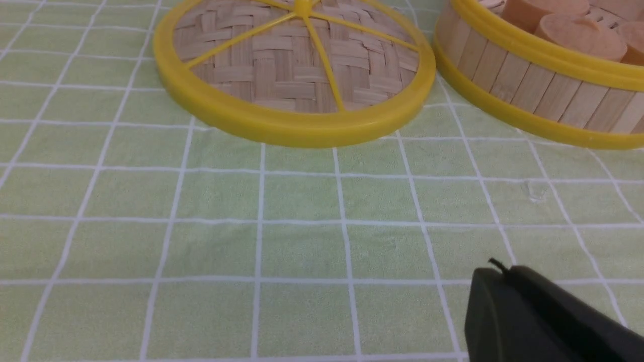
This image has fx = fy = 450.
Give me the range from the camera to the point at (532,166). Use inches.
Close to 12.4 inches.
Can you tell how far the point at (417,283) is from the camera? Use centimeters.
Roughly 23.9 centimeters.
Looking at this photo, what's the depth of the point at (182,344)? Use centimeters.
It's about 20.2 centimeters away.
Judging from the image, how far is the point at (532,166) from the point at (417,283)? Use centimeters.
About 13.8 centimeters, straight-line.
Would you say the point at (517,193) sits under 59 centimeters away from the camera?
Yes
